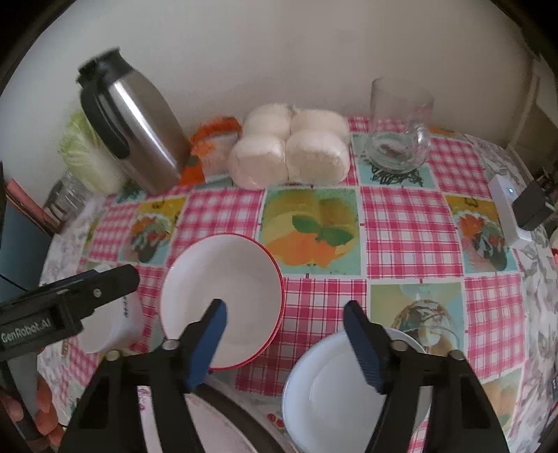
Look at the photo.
the depth at the spot at pixel [194, 349]?
Somewhere near 71 mm.

I need to know if the steel thermos jug located at [132, 132] is closer than 100 mm to the camera. Reply YES or NO.
NO.

Estimate the true distance between the wider plain white bowl located at [341, 390] and the steel thermos jug located at [132, 132].
Roughly 387 mm.

Distance from camera to the small white bowl located at [115, 324]: does it exceed 300 mm? Reply YES or NO.
NO.

Is the spot at pixel [221, 96] less than 200 mm from the camera? Reply YES or NO.
NO.

